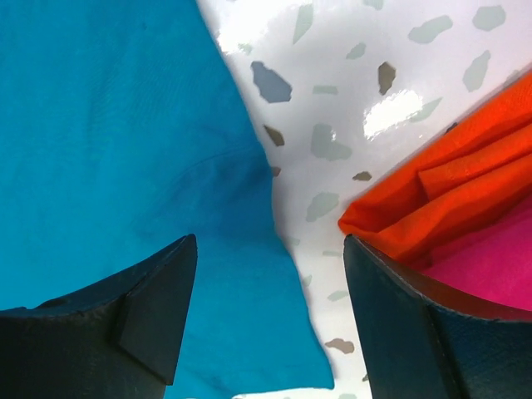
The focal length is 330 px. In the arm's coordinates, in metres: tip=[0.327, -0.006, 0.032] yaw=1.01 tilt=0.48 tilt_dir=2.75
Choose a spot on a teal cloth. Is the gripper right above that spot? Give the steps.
Teal cloth: at (131, 153)
Going straight down, the gripper lands at: (274, 219)
Error right in the picture ≈ -0.071 m
Error up in the picture ≈ 0.036 m
Picture right, in the arm's axes = (cos(yaw), sin(yaw)) = (cos(1.01), sin(1.01)) = (0.532, 0.847)
Picture up, in the arm's axes = (-sin(yaw), cos(yaw)) = (-0.847, 0.532)
Move = error right × picture right + error up × picture up = -0.071 × (0.532, 0.847) + 0.036 × (-0.847, 0.532) = (-0.068, -0.041) m
Target = tip + move = (0.327, -0.006) + (-0.068, -0.041) = (0.259, -0.047) m
Distance to move = √((-0.068)² + (-0.041)²) = 0.079 m
Lined up (within 0.02 m)? 0.079 ≥ 0.02, so no
